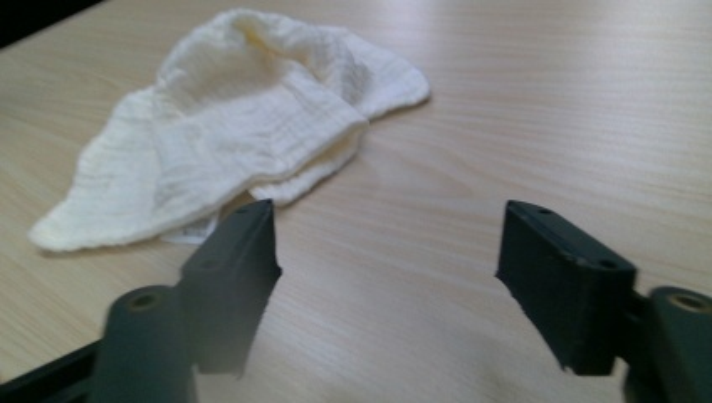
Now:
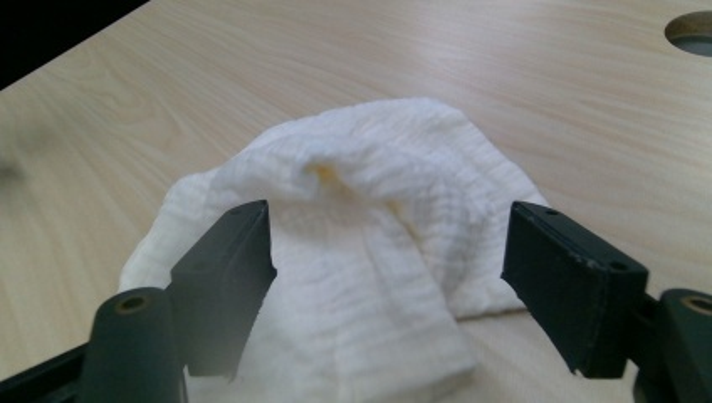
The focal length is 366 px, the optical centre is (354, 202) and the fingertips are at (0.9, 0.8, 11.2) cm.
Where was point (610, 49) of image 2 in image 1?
out of view
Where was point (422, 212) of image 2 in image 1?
[320, 55]
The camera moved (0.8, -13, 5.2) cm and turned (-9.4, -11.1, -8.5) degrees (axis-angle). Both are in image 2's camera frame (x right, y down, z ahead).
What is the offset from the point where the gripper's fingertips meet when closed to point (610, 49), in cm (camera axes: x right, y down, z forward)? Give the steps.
Match in image 1: out of view, so can't triangulate
Depth by eye ≈ 23.5 cm
Right of the camera ≈ 16.6 cm
Down from the camera ≈ -10.0 cm
Offset = (right, down, depth) - fingertips = (16.6, -10.0, 23.5) - (0.9, 0.8, 11.2) = (15.7, -10.8, 12.3) cm
If I closed now, would that point be between the fingertips? no
